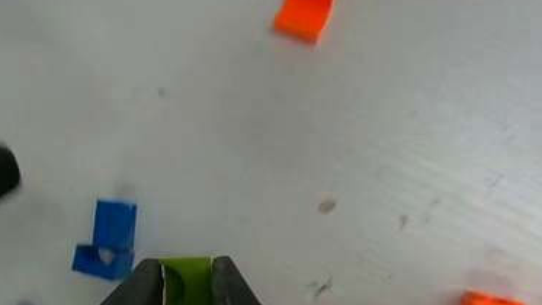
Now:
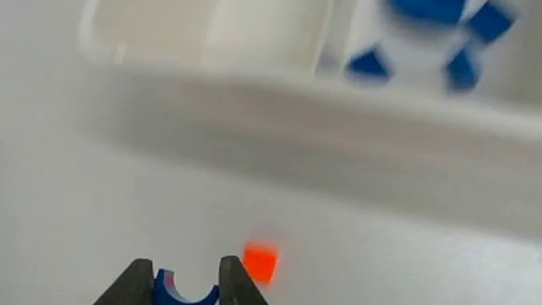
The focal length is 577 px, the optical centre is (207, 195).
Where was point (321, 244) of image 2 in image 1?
[387, 10]
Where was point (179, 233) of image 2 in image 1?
out of view
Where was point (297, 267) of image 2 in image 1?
[348, 38]
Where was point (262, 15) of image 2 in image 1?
out of view
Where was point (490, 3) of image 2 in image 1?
out of view
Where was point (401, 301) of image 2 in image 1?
[484, 93]
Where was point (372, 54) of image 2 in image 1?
out of view
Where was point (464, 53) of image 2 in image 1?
out of view
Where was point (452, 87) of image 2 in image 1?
out of view
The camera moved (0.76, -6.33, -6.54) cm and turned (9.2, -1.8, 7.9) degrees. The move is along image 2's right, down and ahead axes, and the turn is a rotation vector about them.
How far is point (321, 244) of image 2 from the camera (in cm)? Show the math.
Same point in image 1: (387, 10)
Lens distortion: small
Without the rotation = (387, 10) rotated by (-9.2, 1.8, -7.9) degrees = (379, 83)
Parallax in y = 83 − 244 = -161 px
Pixels from centre = 83 − 195 = -112 px
Depth = (focal length × move down − pixels from centre × move ahead) / parallax = (577 × (-6.33) − (-112) × (-6.54)) / (-161) = (-3652.41 − 732.48) / (-161) = -4384.89 / (-161) = 27.2 cm
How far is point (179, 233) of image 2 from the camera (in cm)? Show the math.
Same point in image 1: out of view, so can't triangulate
Depth by eye ≈ 29.1 cm
